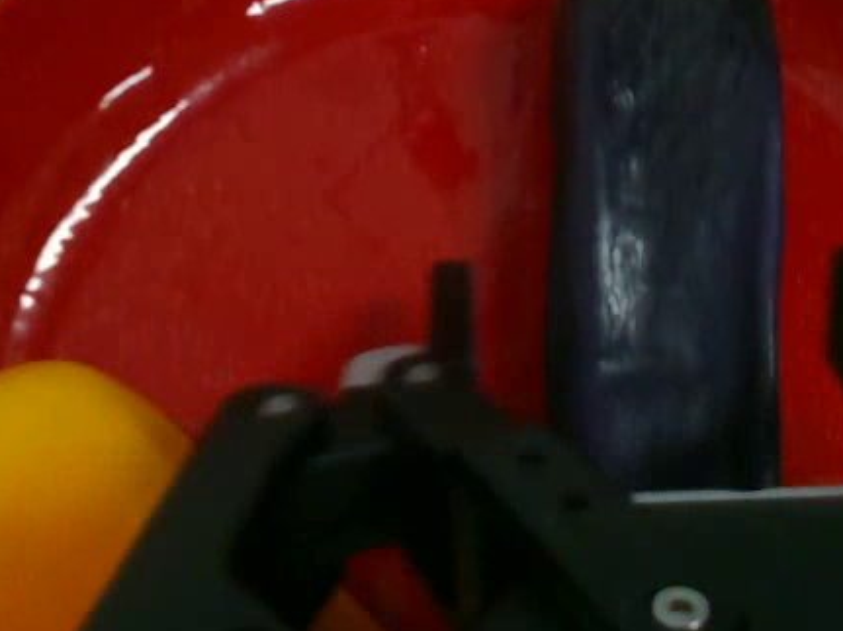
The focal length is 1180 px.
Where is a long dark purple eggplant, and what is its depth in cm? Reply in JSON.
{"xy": [665, 213], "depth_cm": 18.1}
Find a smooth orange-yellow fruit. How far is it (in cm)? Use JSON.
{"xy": [4, 506], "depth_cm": 16.0}
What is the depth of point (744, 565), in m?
0.105
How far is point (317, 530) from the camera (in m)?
0.137
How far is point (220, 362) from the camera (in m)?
0.202
